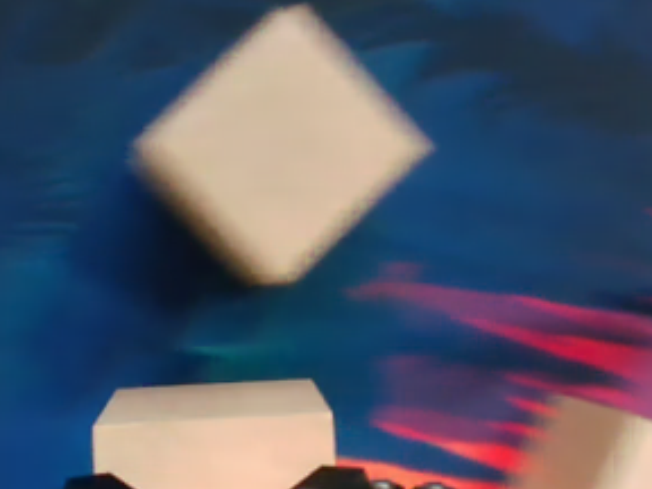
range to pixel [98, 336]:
34.4 centimeters.
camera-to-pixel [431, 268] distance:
37.1 centimeters.
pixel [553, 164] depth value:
38.2 centimeters.
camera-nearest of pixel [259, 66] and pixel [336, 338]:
Pixel [259, 66].
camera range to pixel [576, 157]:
38.4 centimeters.
